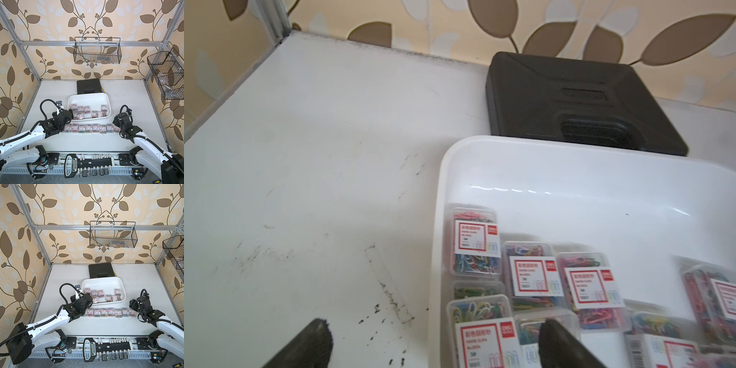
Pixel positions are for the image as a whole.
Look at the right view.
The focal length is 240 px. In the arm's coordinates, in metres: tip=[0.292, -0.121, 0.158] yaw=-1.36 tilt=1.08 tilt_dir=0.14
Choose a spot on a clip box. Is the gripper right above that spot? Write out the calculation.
Clip box: pixel (484, 346)
Where the gripper would land: (415, 356)
Error right in the image: about 0.047 m
Error up in the image: about 0.002 m
Image right, in the arm's axes = (cos(yaw), sin(yaw)) = (cos(-1.36), sin(-1.36)) = (0.209, -0.978)
Image up, in the arm's axes = (-sin(yaw), cos(yaw)) = (0.978, 0.209)
Move = error right * image right + error up * image up = 0.047 * (0.209, -0.978) + 0.002 * (0.978, 0.209) = (0.012, -0.046) m
Goal = tip + move = (0.292, -0.121) + (0.012, -0.046) = (0.304, -0.167) m
Length of the move = sqrt(0.012^2 + (-0.046)^2) = 0.048 m
Lined up (within 0.02 m)? 0.048 >= 0.02, so no
